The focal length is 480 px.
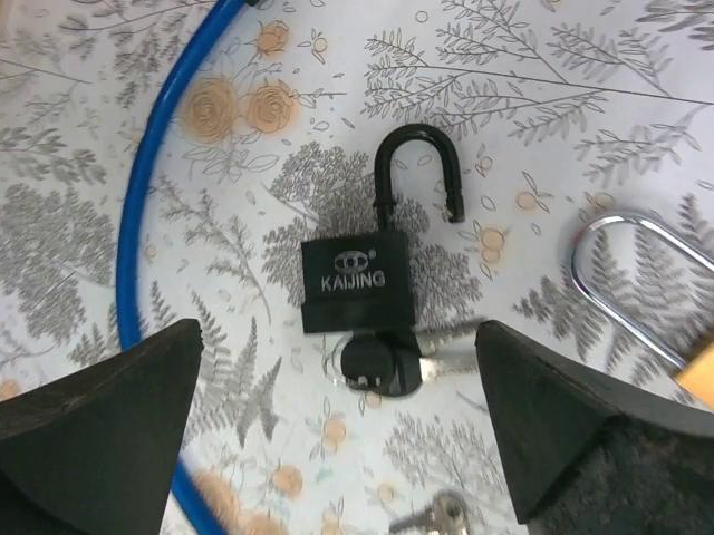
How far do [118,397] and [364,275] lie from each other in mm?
150

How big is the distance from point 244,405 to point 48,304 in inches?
6.35

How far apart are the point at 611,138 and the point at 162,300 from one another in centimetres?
26.0

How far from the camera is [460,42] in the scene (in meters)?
0.242

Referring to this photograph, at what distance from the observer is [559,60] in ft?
0.752

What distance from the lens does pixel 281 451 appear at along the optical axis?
274 mm

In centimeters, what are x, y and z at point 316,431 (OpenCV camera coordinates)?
(-2.3, 9.2, 26.8)

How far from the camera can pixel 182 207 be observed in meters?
0.289

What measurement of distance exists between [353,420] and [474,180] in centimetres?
14.2

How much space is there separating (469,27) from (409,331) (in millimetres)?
154

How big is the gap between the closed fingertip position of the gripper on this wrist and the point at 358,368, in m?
0.095

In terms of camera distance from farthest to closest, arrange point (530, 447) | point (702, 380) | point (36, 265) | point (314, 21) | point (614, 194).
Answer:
1. point (36, 265)
2. point (314, 21)
3. point (614, 194)
4. point (702, 380)
5. point (530, 447)

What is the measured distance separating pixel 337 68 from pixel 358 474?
0.221 meters

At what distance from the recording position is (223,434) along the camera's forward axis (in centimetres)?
28.5

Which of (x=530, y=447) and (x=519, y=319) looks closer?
(x=530, y=447)

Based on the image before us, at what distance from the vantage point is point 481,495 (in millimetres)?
244

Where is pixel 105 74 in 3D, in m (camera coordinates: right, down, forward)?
(-0.162, -0.124, 0.303)

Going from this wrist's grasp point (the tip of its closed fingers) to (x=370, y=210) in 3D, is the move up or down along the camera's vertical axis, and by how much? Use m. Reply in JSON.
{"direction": "up", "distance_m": 0.050}

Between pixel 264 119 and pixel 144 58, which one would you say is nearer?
pixel 264 119

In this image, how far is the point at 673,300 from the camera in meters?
0.218

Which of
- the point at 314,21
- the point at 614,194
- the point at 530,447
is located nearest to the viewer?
the point at 530,447

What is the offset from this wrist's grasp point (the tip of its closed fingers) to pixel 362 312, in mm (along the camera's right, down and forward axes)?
(8, 2, 82)

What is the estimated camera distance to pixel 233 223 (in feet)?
0.917

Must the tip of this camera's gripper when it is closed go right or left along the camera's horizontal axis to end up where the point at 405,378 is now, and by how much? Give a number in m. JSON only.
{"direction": "right", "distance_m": 0.029}

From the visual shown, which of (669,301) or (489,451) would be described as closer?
(669,301)

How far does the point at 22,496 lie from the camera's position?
6.4cm

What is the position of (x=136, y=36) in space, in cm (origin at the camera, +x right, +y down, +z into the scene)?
(-13.8, -14.5, 29.6)
